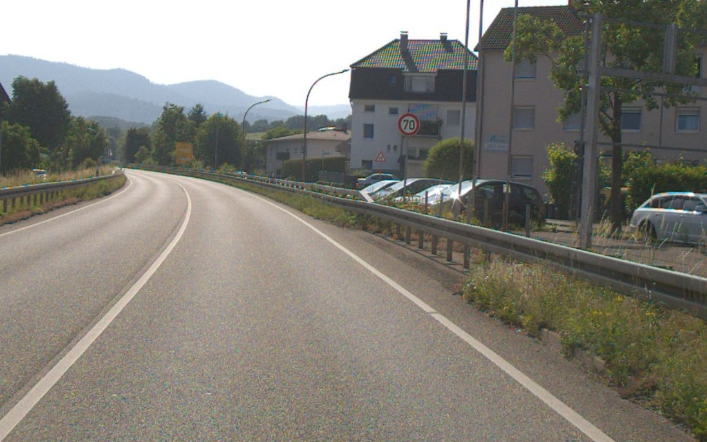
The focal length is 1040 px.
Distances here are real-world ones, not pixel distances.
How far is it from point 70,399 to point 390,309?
5332mm

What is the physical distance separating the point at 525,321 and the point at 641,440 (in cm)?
429

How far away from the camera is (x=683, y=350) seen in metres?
7.32

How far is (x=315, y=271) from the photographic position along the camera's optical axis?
15.7 metres

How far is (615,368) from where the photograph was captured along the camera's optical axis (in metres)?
7.90

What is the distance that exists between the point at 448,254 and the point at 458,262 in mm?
543

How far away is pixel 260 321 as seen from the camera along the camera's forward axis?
34.2 ft

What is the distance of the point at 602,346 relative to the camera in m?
8.25

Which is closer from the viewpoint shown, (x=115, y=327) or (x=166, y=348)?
(x=166, y=348)

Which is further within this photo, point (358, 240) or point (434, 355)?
point (358, 240)

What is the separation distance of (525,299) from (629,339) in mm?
2713

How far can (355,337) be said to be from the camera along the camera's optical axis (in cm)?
978

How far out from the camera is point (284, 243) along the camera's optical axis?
21.4m

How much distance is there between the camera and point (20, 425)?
6115 mm

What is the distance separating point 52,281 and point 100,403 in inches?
289

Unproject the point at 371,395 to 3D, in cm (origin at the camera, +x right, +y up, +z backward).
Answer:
(12, -113, -715)

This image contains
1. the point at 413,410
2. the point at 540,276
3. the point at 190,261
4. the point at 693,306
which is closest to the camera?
the point at 413,410

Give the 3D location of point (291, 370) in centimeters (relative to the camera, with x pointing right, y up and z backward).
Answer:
(-48, -110, -807)

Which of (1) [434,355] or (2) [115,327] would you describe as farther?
(2) [115,327]

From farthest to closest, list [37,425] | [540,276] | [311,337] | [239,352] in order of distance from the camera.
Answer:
[540,276], [311,337], [239,352], [37,425]

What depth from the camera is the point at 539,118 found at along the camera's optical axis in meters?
57.9

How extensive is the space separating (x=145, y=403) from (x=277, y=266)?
32.2 feet

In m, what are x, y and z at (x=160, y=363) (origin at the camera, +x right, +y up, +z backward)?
(-1.52, -1.07, -8.19)
